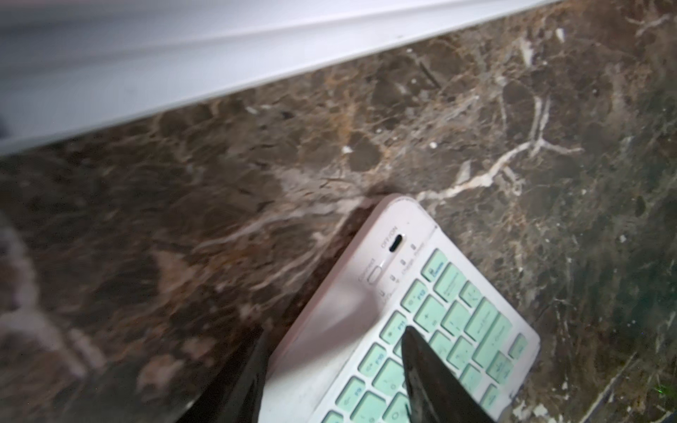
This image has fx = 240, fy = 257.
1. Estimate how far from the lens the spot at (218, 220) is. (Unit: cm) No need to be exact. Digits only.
9
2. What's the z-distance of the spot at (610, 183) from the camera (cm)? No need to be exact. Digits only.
17
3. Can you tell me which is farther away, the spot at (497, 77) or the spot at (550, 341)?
spot at (550, 341)
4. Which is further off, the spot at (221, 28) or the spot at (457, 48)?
spot at (457, 48)
